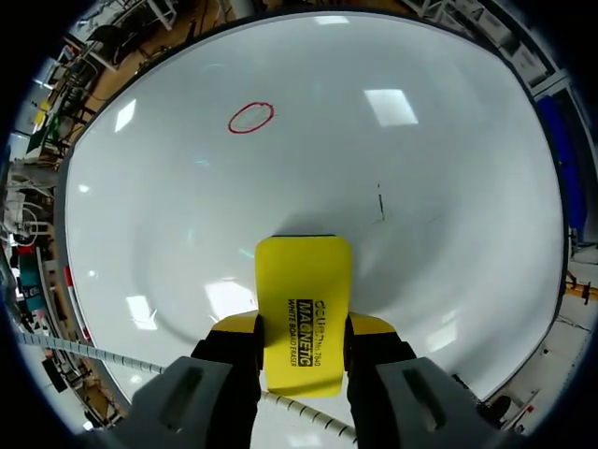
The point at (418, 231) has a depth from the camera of 120 millimetres.
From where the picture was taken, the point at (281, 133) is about 124 millimetres away.
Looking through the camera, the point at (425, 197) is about 120 millimetres away.
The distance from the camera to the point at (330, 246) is 96 millimetres.
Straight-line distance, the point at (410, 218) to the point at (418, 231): 11 millimetres.
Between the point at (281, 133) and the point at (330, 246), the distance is 84 millimetres.
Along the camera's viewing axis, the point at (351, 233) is 122 millimetres out.
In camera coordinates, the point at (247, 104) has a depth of 125 millimetres.
